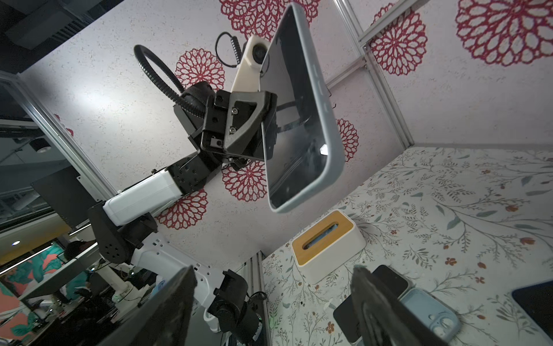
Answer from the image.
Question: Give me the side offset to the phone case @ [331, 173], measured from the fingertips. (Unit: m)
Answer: Probably 0.026 m right.

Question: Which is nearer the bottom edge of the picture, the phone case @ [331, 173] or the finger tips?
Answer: The finger tips are closer to the bottom edge than the phone case @ [331, 173].

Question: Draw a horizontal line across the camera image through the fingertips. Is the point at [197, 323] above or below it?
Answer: The point at [197, 323] appears below the fingertips in the camera image.

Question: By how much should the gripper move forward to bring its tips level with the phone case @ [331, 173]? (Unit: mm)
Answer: Approximately 18 mm.

